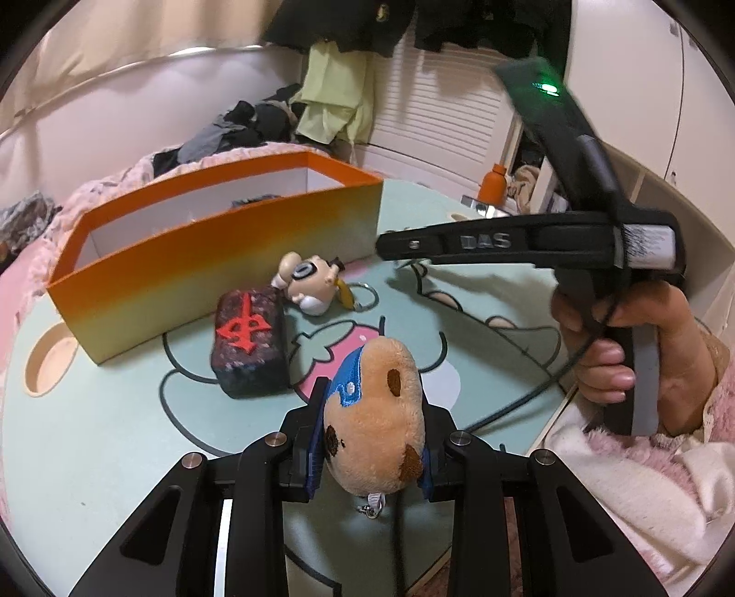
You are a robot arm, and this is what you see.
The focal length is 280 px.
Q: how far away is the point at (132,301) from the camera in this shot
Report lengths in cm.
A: 12.1
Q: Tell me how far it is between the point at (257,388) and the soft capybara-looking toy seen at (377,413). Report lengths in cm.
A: 7.5
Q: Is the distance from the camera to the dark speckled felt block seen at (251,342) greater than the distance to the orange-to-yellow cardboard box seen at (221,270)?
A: no
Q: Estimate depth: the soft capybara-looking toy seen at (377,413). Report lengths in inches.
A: 3.1
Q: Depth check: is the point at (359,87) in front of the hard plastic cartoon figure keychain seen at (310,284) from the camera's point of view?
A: no
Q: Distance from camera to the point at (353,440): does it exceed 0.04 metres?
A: yes
